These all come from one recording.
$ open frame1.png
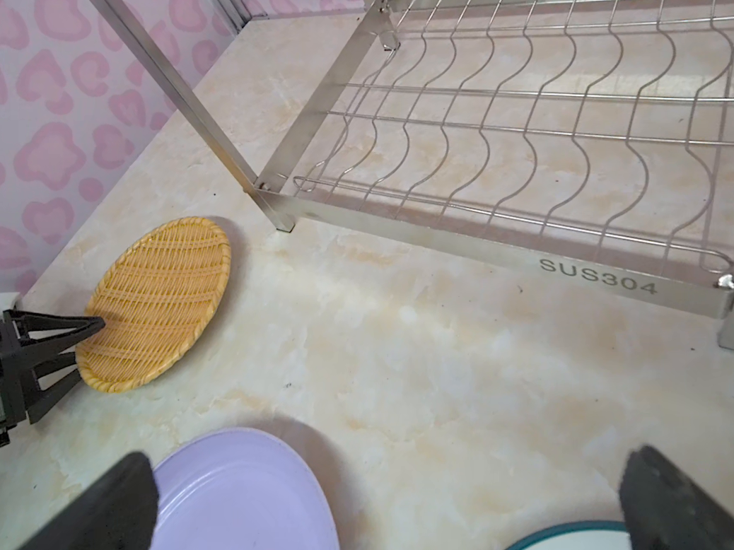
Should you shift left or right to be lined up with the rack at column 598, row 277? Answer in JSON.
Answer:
{"result": "right"}
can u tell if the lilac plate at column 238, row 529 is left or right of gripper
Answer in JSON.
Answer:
{"result": "left"}
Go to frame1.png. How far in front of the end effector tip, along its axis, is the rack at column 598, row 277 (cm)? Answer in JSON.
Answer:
{"result_cm": 17.1}
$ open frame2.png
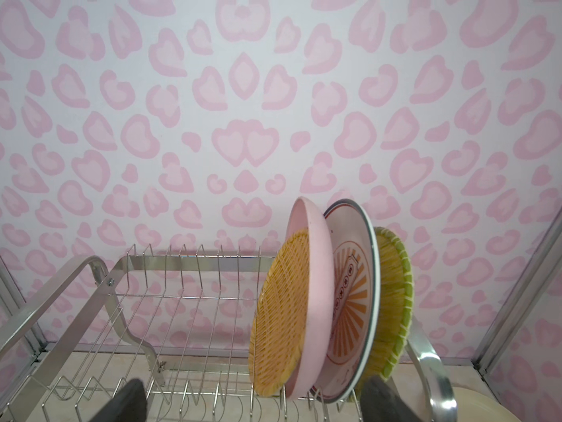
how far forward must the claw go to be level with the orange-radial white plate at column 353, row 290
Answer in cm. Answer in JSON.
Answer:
{"result_cm": 14.3}
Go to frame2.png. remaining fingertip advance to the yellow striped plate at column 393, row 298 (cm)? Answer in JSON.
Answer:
{"result_cm": 12.9}
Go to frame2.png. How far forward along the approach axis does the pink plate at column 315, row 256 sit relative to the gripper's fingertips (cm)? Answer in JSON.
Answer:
{"result_cm": 13.2}
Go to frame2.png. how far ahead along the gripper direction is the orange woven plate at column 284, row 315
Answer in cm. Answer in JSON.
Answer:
{"result_cm": 17.7}
